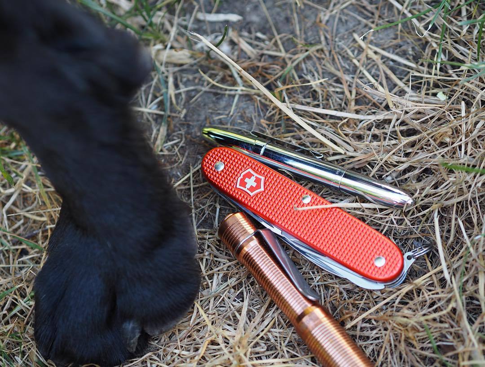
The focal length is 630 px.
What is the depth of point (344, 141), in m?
0.269
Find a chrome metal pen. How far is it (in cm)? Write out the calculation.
Pixel: (308, 166)
Endpoints: (204, 128), (412, 203)
Apparent size = sqrt((412 - 204)^2 + (203 - 128)^2) = 221 px
Real size: about 9.0 cm
Distance from the camera = focal length * real size / apparent size = 630 * 9.0 / 221 = 25.7 cm
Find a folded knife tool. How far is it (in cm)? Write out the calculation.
Pixel: (310, 224)
Endpoints: (204, 158), (403, 278)
Apparent size = sqrt((403 - 204)^2 + (278 - 158)^2) = 232 px
Real size: about 9.3 cm
Distance from the camera = focal length * real size / apparent size = 630 * 9.3 / 232 = 25.3 cm
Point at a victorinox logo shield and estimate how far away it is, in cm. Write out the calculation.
Pixel: (250, 182)
Endpoints: (237, 178), (264, 187)
Apparent size = sqrt((264 - 237)^2 + (187 - 178)^2) = 28 px
Real size: about 1.1 cm
Distance from the camera = focal length * real size / apparent size = 630 * 1.1 / 28 = 24.8 cm
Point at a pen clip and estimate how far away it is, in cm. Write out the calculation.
Pixel: (286, 143)
Endpoints: (250, 132), (323, 156)
Apparent size = sqrt((323 - 250)^2 + (156 - 132)^2) = 77 px
Real size: about 3.3 cm
Distance from the camera = focal length * real size / apparent size = 630 * 3.3 / 77 = 27.0 cm
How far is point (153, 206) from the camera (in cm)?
21.7
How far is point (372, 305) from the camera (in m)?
0.244
